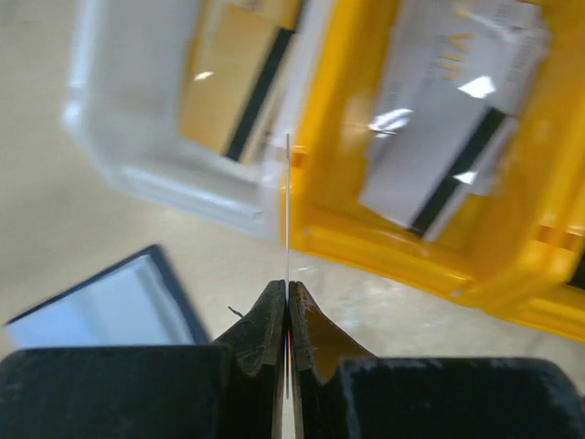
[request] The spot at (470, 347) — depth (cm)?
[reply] In this image, the depth of the spot at (470, 347) is roughly 26.3 cm.
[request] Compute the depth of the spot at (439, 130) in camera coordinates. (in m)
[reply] The spot at (439, 130) has a depth from the camera of 0.229 m.
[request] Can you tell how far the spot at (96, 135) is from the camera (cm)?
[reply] The depth of the spot at (96, 135) is 21.6 cm.
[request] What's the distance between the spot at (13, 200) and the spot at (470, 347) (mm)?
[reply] A string stretched from the spot at (13, 200) to the spot at (470, 347) would measure 359 mm.
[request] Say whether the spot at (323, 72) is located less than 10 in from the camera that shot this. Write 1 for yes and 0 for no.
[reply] 1
